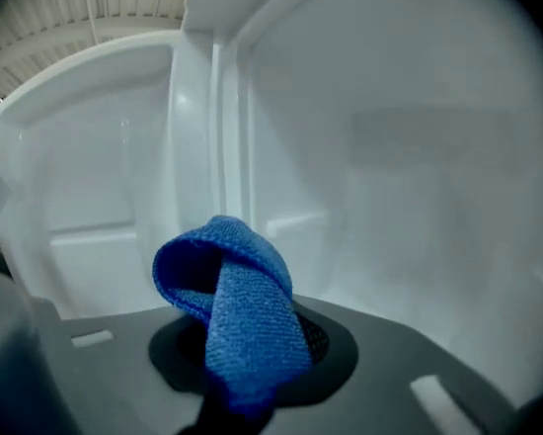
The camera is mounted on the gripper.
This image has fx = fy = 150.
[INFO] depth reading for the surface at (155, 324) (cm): 5.1
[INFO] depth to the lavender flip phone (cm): not visible
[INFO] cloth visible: yes
